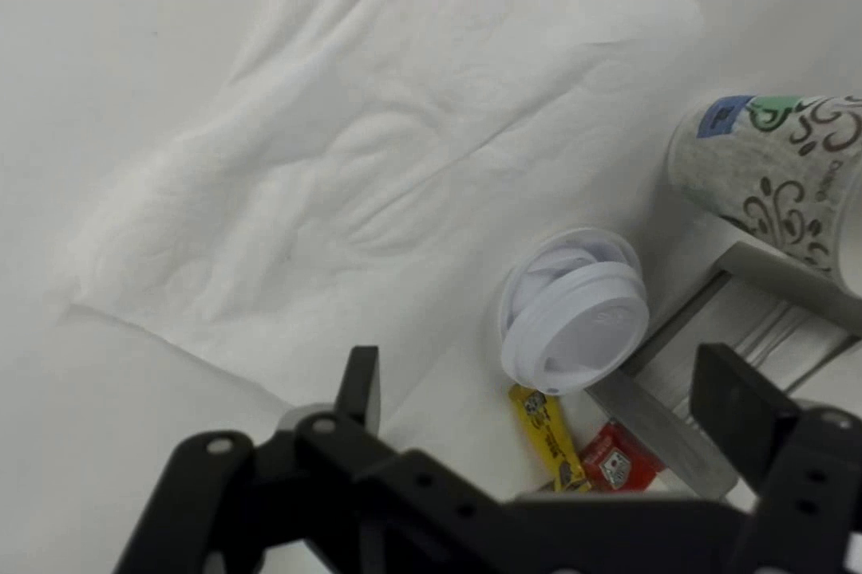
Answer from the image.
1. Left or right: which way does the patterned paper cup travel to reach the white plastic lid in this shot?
left
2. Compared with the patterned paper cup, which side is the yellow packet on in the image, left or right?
left
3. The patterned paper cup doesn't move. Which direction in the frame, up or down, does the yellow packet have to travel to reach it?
up
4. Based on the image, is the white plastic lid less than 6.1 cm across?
no
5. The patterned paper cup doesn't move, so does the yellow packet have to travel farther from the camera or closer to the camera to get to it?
closer
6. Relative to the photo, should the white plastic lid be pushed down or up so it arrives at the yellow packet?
down
